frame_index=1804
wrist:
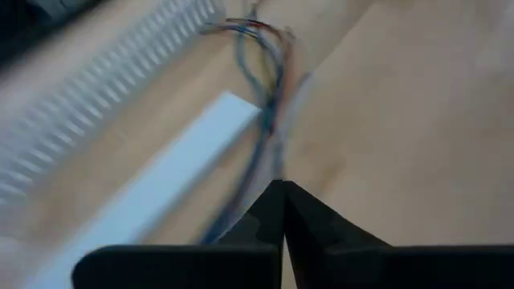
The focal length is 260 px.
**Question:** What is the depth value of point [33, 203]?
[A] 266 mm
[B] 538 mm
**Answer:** [A] 266 mm

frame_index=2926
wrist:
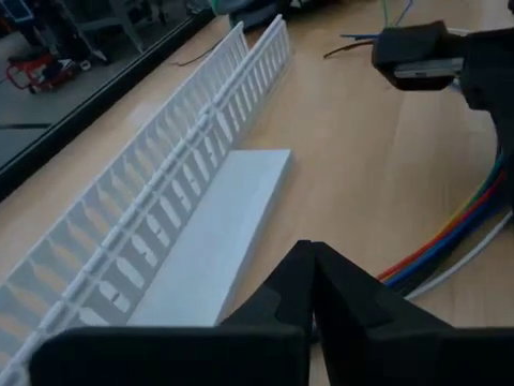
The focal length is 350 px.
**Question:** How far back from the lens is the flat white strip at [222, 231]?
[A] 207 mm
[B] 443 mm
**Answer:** [A] 207 mm

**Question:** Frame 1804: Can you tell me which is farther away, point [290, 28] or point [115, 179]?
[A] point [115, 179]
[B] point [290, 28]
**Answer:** [B] point [290, 28]

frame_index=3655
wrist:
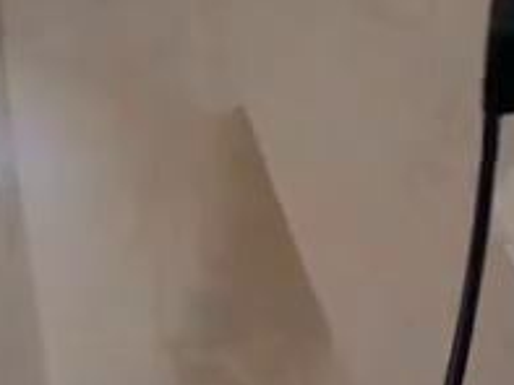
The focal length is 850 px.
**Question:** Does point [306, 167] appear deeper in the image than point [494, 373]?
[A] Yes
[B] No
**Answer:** [A] Yes

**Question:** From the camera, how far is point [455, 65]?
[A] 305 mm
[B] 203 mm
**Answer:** [B] 203 mm

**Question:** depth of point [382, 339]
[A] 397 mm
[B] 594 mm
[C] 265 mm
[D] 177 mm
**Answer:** [D] 177 mm

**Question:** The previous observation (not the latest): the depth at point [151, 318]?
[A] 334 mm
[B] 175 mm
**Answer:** [B] 175 mm

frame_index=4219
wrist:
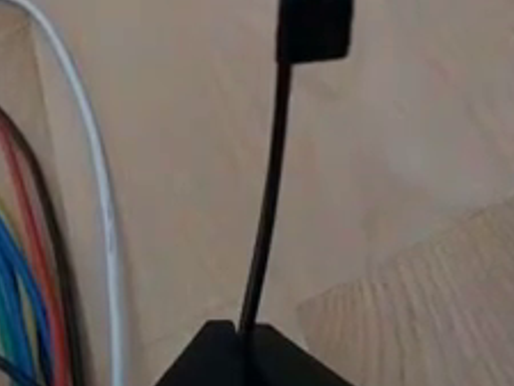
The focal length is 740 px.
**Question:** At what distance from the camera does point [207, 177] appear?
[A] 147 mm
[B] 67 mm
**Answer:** [A] 147 mm

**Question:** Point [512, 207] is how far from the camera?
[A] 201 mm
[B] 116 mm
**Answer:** [B] 116 mm

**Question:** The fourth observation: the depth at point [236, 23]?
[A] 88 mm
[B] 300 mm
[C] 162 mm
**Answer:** [C] 162 mm

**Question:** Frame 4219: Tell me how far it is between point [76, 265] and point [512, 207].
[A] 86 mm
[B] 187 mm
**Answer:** [A] 86 mm

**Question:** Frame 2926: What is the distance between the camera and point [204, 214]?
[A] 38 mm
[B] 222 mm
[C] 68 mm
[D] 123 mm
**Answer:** [B] 222 mm

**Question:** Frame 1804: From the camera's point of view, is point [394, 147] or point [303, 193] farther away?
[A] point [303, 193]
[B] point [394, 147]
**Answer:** [B] point [394, 147]

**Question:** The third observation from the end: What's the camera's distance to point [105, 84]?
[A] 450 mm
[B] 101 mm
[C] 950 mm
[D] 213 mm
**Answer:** [A] 450 mm

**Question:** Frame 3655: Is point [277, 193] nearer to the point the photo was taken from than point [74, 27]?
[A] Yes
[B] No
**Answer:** [A] Yes

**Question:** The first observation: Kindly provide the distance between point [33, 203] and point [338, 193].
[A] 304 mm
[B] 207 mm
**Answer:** [A] 304 mm

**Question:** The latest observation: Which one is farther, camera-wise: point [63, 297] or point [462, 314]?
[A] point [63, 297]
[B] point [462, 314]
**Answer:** [A] point [63, 297]

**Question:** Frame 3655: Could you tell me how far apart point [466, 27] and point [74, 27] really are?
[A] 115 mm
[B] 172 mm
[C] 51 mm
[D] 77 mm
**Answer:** [B] 172 mm

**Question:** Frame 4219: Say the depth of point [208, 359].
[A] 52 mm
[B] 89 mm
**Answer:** [B] 89 mm

